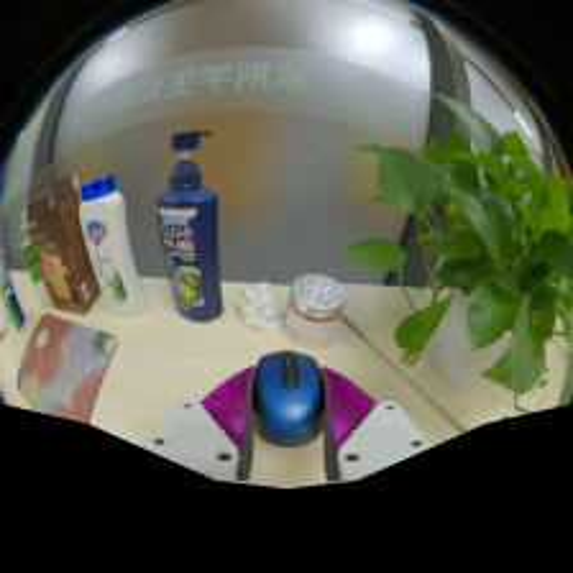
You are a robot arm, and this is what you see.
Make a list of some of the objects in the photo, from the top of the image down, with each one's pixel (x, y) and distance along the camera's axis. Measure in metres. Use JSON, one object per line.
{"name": "dark blue pump bottle", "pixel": [188, 211], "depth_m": 0.200}
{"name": "white bottle", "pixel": [103, 216], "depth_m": 0.184}
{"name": "glass jar", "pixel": [315, 303], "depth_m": 0.244}
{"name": "crumpled white paper", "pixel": [257, 305], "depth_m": 0.292}

